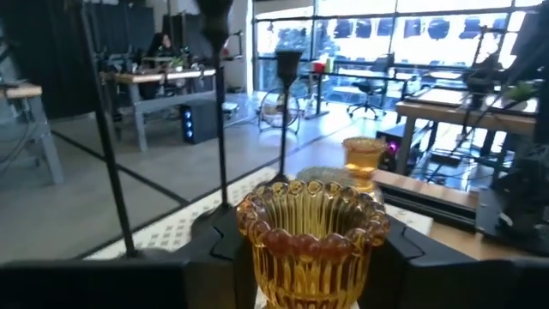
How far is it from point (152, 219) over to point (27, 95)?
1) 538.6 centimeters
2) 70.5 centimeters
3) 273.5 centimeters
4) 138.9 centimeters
4

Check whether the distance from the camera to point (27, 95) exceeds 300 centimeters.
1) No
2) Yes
1

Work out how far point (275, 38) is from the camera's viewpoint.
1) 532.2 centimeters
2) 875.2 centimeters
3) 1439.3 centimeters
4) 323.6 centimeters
1

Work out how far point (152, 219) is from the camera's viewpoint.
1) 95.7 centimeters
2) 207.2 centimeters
2

